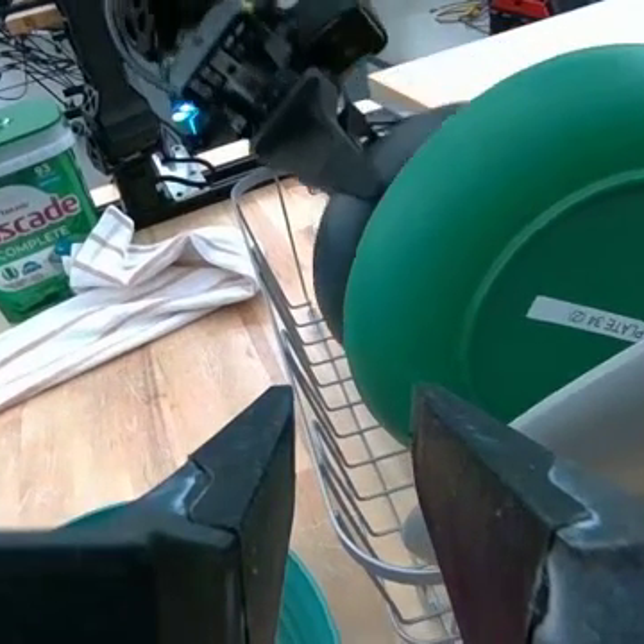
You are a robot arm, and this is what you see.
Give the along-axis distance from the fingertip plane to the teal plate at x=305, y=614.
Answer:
Looking down the gripper's axis, the fingertips are behind the teal plate at x=305, y=614 by 14.9 centimeters.
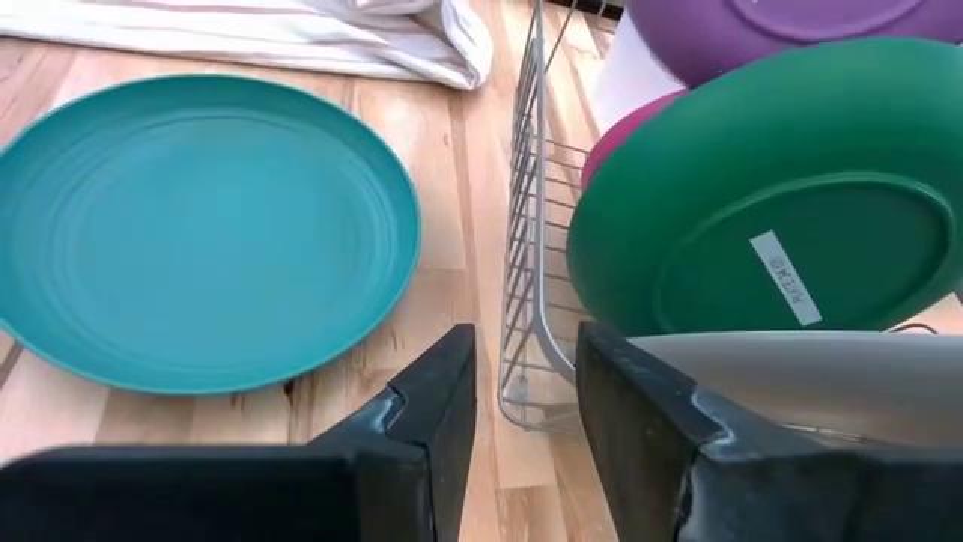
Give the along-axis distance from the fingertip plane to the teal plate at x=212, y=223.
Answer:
Looking down the gripper's axis, the fingertips are behind the teal plate at x=212, y=223 by 23.1 centimeters.
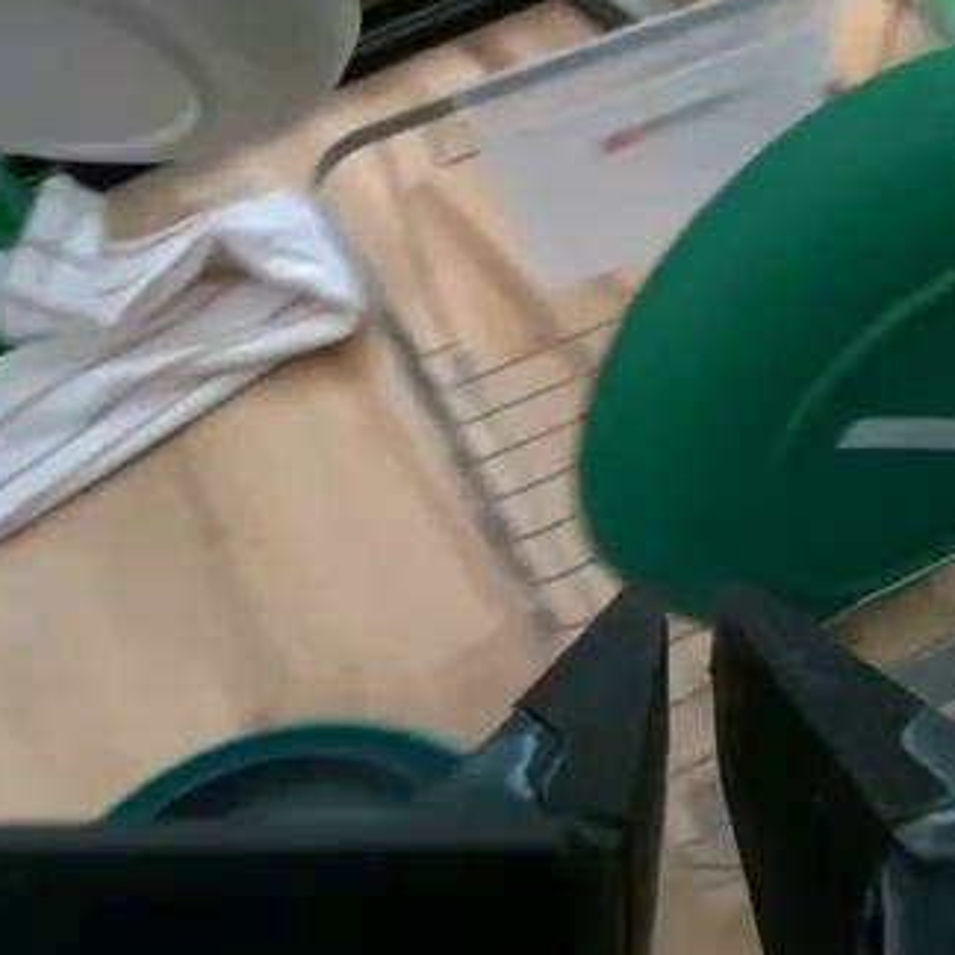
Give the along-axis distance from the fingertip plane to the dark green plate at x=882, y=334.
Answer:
Looking down the gripper's axis, the fingertips are behind the dark green plate at x=882, y=334 by 18.4 centimeters.
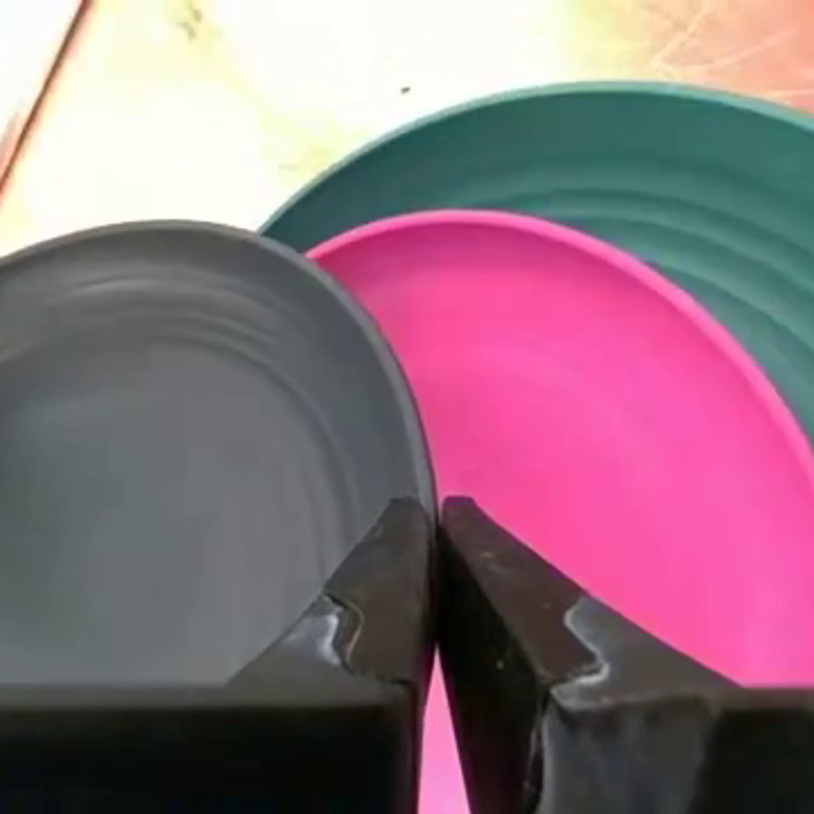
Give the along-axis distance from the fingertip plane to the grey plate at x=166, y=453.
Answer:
Looking down the gripper's axis, the fingertips are behind the grey plate at x=166, y=453 by 5.2 centimeters.
